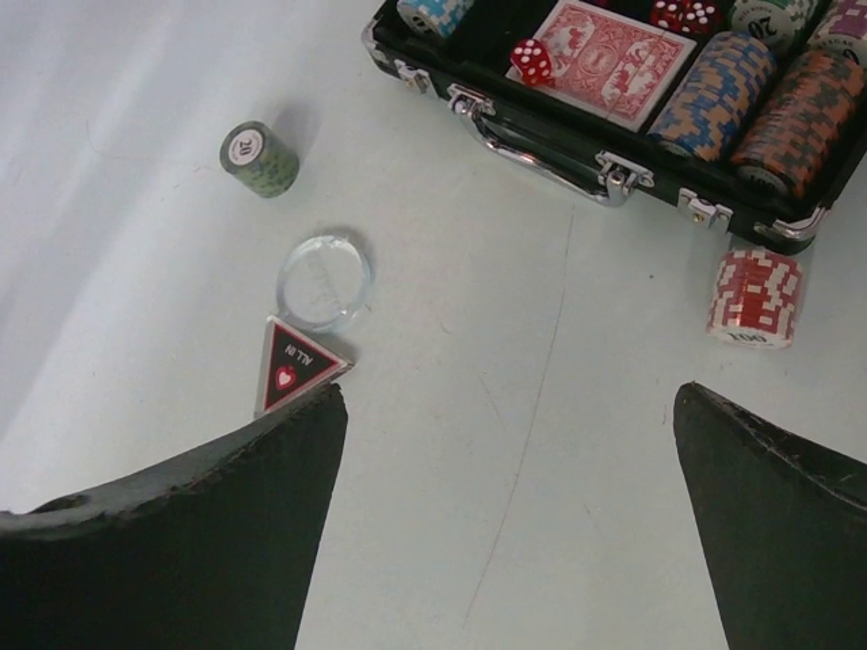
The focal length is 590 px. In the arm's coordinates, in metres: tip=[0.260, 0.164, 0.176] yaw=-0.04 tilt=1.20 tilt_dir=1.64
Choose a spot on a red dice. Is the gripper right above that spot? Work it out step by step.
Red dice: pixel (530, 53)
Spot straight below the gripper: (600, 452)
Gap right in the image ≈ -0.022 m
Gap up in the image ≈ 0.214 m
Image right, in the arm's axes = (cos(yaw), sin(yaw)) = (cos(-0.04), sin(-0.04)) = (0.999, -0.040)
Image up, in the arm's axes = (-sin(yaw), cos(yaw)) = (0.040, 0.999)
Move = gap right × image right + gap up × image up = -0.022 × (0.999, -0.040) + 0.214 × (0.040, 0.999) = (-0.013, 0.215) m
Target = tip + move = (0.260, 0.164) + (-0.013, 0.215) = (0.247, 0.379) m
Length of the move = √((-0.013)² + 0.215²) = 0.215 m
Lined up (within 0.02 m)? 0.215 ≥ 0.02, so no
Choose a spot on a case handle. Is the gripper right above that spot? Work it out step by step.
Case handle: pixel (621, 175)
Spot straight below the gripper: (600, 452)
Gap right in the image ≈ 0.023 m
Gap up in the image ≈ 0.137 m
Image right, in the arm's axes = (cos(yaw), sin(yaw)) = (cos(-0.04), sin(-0.04)) = (0.999, -0.040)
Image up, in the arm's axes = (-sin(yaw), cos(yaw)) = (0.040, 0.999)
Move = gap right × image right + gap up × image up = 0.023 × (0.999, -0.040) + 0.137 × (0.040, 0.999) = (0.028, 0.136) m
Target = tip + move = (0.260, 0.164) + (0.028, 0.136) = (0.288, 0.300) m
Length of the move = √(0.028² + 0.136²) = 0.139 m
Lined up (within 0.02 m)? 0.139 ≥ 0.02, so no
